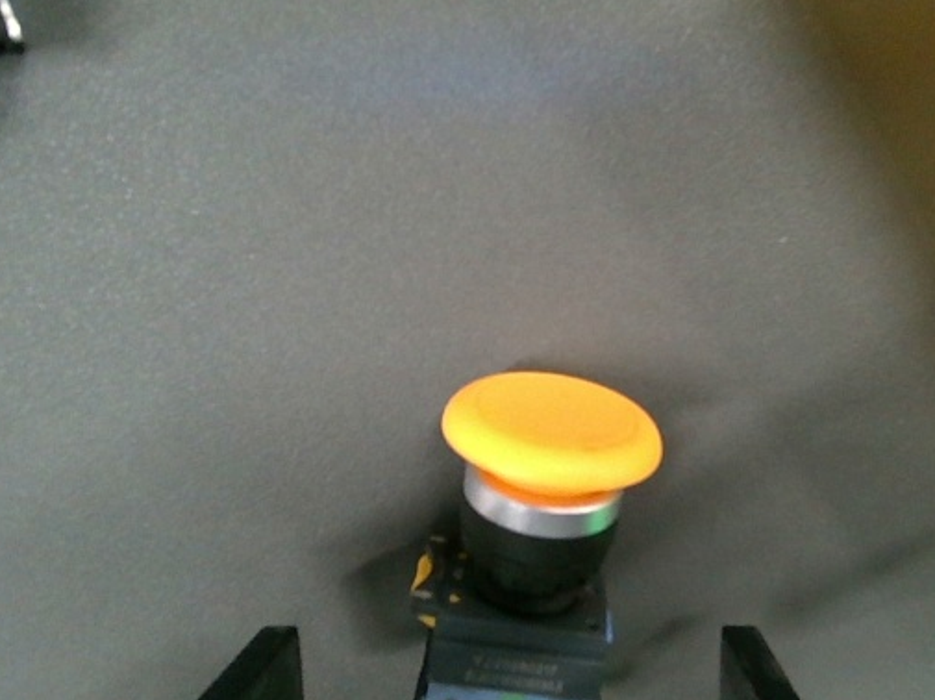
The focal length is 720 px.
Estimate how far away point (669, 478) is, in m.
0.153
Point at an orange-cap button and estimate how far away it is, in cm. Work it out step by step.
Position in the image: (552, 434)
Edges: (445, 435), (658, 435)
Size in pixels = 658 - 445 = 213 px
True size ~ 3.8 cm
Distance = focal length * true size / size in pixels = 720 * 3.8 / 213 = 12.8 cm
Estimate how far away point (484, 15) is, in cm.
12.4
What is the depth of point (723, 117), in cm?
13.0
